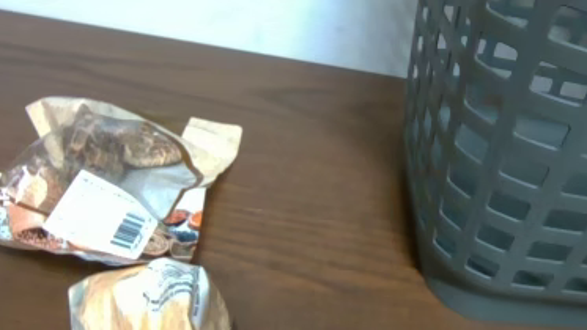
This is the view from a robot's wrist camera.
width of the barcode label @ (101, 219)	4.9 cm.
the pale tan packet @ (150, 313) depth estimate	21.7 cm.
